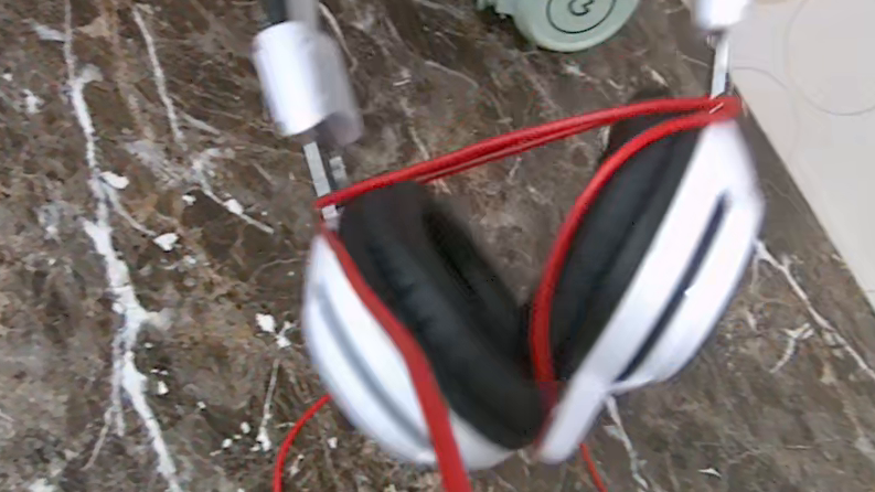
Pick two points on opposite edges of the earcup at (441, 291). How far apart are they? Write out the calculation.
Physical span ≈ 8.6 cm
Opposite edges: (373, 191), (537, 432)
Apparent span = √((537 - 373)² + (432 - 191)²) = 292 px
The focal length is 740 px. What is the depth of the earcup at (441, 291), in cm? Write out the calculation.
Depth = focal length · physical span / apparent span = 740 · 8.6 / 292 = 21.8 cm
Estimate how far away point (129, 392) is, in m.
0.342
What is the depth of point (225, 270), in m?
0.387
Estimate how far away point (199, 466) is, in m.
0.344
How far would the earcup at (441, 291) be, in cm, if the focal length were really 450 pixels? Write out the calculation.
Depth = focal length · physical span / apparent span = 450 · 8.6 / 292 = 13.3 cm
